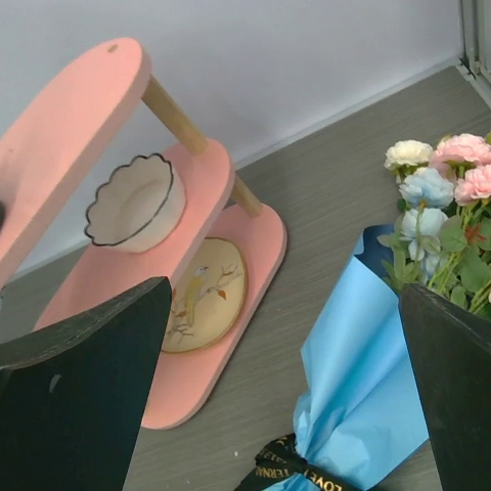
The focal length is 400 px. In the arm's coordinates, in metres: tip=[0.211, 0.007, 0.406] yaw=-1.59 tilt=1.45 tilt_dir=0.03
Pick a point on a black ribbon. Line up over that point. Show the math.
Black ribbon: pixel (278, 459)
Going straight down, the gripper lands at: (433, 429)
Error right in the image ≈ -0.156 m
Error up in the image ≈ -0.031 m
Image right, in the arm's axes = (cos(yaw), sin(yaw)) = (cos(-1.59), sin(-1.59)) = (-0.019, -1.000)
Image up, in the arm's axes = (-sin(yaw), cos(yaw)) = (1.000, -0.019)
Move = error right × image right + error up × image up = -0.156 × (-0.019, -1.000) + (-0.031) × (1.000, -0.019) = (-0.028, 0.157) m
New position = tip + move = (0.211, 0.007) + (-0.028, 0.157) = (0.183, 0.164) m
Distance to move = √((-0.028)² + 0.157²) = 0.159 m
Lined up to begin with (within 0.02 m)? 0.159 ≥ 0.02, so no
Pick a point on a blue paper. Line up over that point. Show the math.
Blue paper: pixel (357, 419)
Going straight down, the gripper lands at: (433, 429)
Error right in the image ≈ -0.058 m
Error up in the image ≈ -0.001 m
Image right, in the arm's axes = (cos(yaw), sin(yaw)) = (cos(-1.59), sin(-1.59)) = (-0.019, -1.000)
Image up, in the arm's axes = (-sin(yaw), cos(yaw)) = (1.000, -0.019)
Move = error right × image right + error up × image up = -0.058 × (-0.019, -1.000) + (-0.001) × (1.000, -0.019) = (0.000, 0.058) m
New position = tip + move = (0.211, 0.007) + (0.000, 0.058) = (0.211, 0.065) m
Distance to move = √(0.000² + 0.058²) = 0.058 m
Lined up to begin with (within 0.02 m)? 0.058 ≥ 0.02, so no
